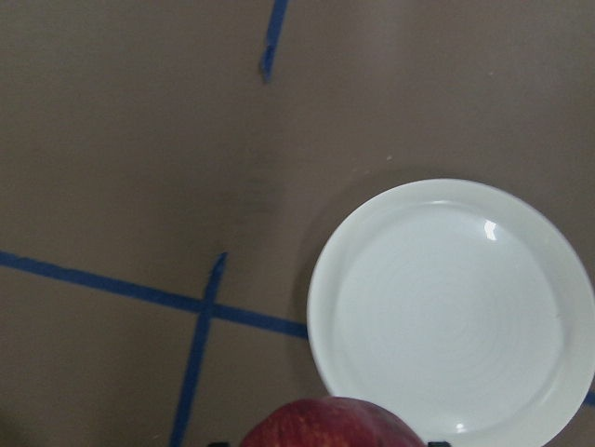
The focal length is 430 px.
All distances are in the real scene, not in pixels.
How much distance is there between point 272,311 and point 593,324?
220mm

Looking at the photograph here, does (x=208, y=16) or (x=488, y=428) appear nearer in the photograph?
(x=488, y=428)

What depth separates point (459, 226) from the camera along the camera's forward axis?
30.9 cm

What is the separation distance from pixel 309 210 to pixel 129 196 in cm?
13.4

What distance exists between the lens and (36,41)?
0.34 m

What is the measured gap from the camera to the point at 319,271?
30.2 centimetres

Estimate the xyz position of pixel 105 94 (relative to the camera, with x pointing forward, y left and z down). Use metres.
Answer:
(0.331, 0.148, -0.100)

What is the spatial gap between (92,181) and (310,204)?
16.5 centimetres

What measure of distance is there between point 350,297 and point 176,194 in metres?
0.15

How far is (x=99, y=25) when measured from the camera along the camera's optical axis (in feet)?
1.11

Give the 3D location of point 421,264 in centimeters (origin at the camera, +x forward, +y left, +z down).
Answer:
(30.7, -8.8, 2.8)

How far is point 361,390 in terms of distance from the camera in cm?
29.3

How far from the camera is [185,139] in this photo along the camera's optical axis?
0.33 m

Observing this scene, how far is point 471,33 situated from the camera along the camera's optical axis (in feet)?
1.09

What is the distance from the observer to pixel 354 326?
0.30 metres

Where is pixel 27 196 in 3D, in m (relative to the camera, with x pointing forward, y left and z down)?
(0.323, 0.203, -0.021)

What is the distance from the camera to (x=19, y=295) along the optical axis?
315mm

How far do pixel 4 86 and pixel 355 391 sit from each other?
349 millimetres

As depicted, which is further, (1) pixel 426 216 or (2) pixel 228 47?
(2) pixel 228 47

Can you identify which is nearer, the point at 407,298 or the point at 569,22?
the point at 407,298

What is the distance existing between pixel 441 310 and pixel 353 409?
15.7 centimetres
